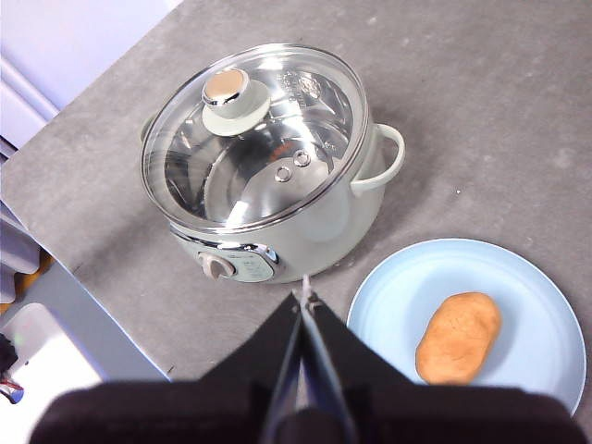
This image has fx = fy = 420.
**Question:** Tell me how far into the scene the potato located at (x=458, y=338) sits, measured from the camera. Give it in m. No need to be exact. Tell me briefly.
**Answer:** In camera coordinates, the potato located at (x=458, y=338) has a depth of 0.34 m.

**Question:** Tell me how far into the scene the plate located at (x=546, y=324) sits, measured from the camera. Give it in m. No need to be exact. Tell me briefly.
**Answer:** In camera coordinates, the plate located at (x=546, y=324) has a depth of 0.37 m.

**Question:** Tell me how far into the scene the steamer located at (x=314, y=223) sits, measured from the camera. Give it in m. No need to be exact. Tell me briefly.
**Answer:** In camera coordinates, the steamer located at (x=314, y=223) has a depth of 0.38 m.

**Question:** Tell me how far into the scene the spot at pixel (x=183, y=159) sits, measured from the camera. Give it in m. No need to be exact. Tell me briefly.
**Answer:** In camera coordinates, the spot at pixel (x=183, y=159) has a depth of 0.47 m.

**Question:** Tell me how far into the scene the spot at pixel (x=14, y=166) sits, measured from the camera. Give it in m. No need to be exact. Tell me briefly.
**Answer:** In camera coordinates, the spot at pixel (x=14, y=166) has a depth of 0.73 m.

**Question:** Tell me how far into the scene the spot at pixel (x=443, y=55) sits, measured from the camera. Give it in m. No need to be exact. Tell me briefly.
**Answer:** In camera coordinates, the spot at pixel (x=443, y=55) has a depth of 0.58 m.

